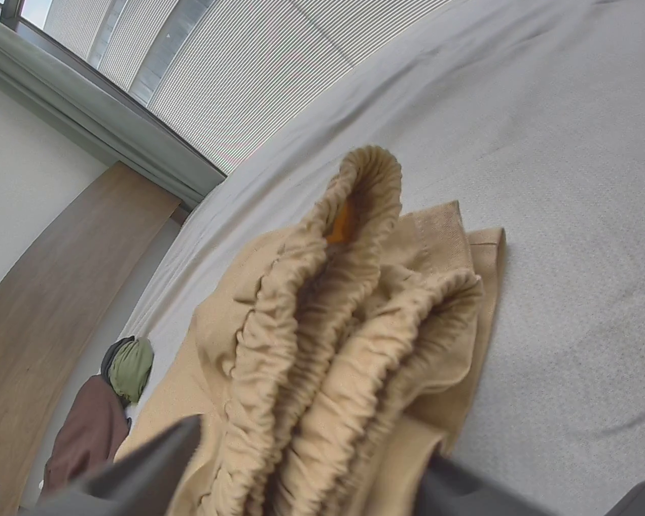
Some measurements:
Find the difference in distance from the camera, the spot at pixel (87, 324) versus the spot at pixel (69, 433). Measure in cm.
41.0 cm
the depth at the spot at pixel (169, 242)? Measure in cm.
111.0 cm
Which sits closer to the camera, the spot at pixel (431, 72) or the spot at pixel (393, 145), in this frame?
the spot at pixel (393, 145)
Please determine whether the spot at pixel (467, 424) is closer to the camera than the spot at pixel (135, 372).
yes
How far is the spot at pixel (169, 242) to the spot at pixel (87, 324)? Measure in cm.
54.1 cm
